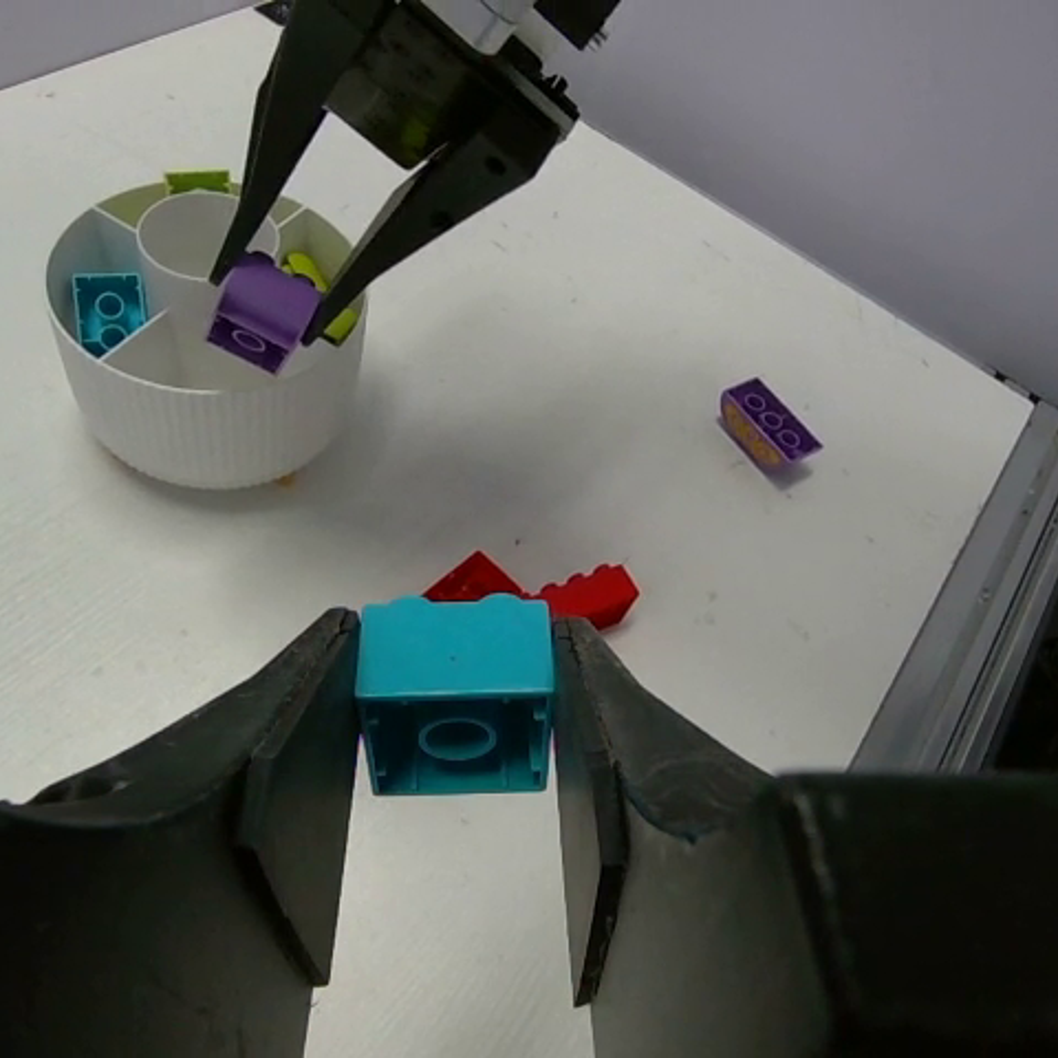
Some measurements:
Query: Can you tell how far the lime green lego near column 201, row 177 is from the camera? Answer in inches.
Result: 17.0 in
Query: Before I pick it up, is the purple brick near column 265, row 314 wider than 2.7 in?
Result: no
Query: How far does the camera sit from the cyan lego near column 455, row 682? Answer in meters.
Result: 0.135 m
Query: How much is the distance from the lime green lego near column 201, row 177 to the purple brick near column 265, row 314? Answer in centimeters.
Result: 17.0 cm
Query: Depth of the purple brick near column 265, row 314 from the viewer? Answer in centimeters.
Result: 31.1 cm
